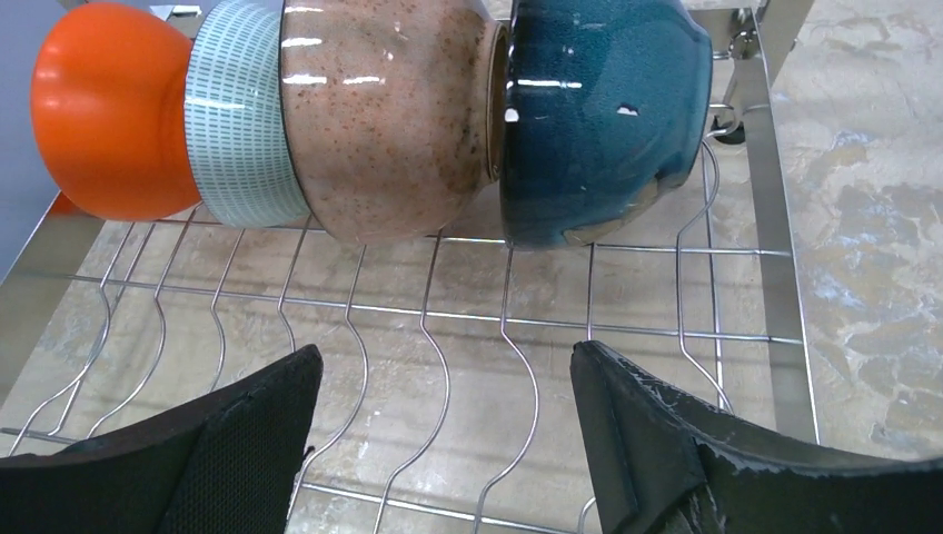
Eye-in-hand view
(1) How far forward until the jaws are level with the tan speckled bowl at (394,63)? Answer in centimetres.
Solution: 7.6 cm more.
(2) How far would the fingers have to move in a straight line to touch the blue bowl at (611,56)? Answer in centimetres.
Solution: Roughly 10.3 cm.
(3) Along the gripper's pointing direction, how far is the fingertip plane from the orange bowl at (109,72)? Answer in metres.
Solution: Approx. 0.133 m.
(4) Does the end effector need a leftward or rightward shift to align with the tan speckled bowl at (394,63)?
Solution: I'd say left.
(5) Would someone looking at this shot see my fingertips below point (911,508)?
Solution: No.
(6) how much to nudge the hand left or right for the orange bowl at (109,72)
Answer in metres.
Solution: 0.162 m left, more or less.
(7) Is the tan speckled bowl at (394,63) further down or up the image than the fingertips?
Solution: The tan speckled bowl at (394,63) is further up in the image.
